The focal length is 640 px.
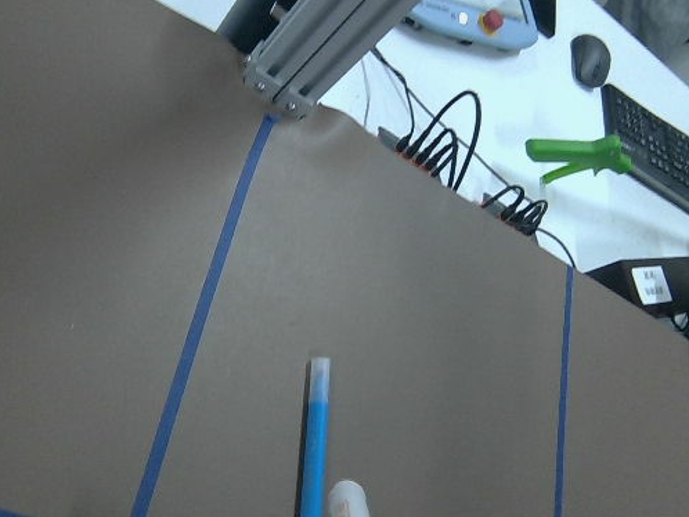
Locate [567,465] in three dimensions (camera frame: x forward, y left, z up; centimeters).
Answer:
(64.6, -22.2, -20.6)

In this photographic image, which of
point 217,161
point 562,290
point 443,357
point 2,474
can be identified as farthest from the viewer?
point 562,290

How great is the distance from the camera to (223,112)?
541 mm

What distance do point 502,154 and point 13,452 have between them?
745 millimetres

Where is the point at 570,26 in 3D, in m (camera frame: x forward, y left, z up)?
(1.156, -0.398, 0.408)

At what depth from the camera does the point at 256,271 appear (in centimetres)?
51.1

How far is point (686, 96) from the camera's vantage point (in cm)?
134.6

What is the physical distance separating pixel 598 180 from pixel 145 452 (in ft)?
2.852

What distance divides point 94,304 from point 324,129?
273 mm

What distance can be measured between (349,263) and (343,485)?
36.7 centimetres

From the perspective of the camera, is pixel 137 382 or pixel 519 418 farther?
pixel 519 418

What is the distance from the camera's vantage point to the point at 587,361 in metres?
0.715

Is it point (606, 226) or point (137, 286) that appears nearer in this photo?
point (137, 286)

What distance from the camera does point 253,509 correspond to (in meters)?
0.447

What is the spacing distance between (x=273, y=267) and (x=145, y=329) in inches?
4.72

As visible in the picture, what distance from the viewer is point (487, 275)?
66.6 centimetres

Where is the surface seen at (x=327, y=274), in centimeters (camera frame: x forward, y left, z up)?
(55.0, 1.5, -1.4)

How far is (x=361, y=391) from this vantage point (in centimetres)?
53.2

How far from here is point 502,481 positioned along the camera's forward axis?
0.589 m

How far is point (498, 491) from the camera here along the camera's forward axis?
583mm

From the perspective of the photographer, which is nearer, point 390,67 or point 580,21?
point 390,67

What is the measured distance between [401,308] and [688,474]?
1.434 ft

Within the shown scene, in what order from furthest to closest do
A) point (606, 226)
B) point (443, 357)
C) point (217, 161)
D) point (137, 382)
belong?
point (606, 226)
point (443, 357)
point (217, 161)
point (137, 382)
